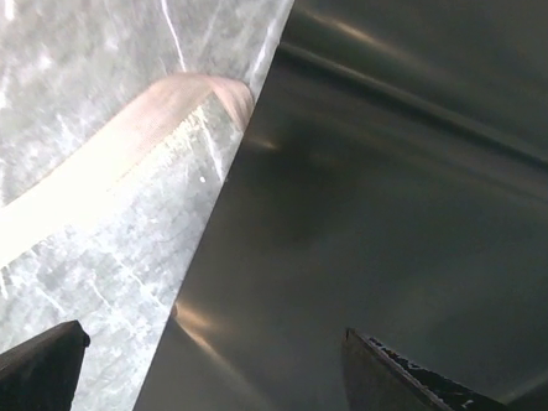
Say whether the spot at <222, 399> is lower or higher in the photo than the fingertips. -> Lower
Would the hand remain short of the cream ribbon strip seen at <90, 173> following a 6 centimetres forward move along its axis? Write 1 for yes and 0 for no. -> 1
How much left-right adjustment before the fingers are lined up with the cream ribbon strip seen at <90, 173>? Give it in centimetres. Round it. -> Left 7 centimetres
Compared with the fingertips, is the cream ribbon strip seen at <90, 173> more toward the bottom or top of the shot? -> Top
